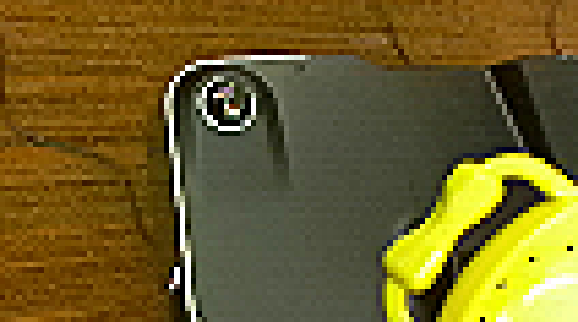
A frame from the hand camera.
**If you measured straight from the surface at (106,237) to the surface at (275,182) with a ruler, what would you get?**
21.3 centimetres

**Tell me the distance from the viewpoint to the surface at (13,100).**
66.9 centimetres

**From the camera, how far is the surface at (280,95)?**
51.1 centimetres

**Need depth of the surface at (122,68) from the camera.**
65.8 centimetres

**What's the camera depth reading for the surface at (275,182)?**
46.8 centimetres

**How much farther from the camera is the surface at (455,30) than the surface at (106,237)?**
20.7 centimetres

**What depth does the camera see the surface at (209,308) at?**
41.2 centimetres

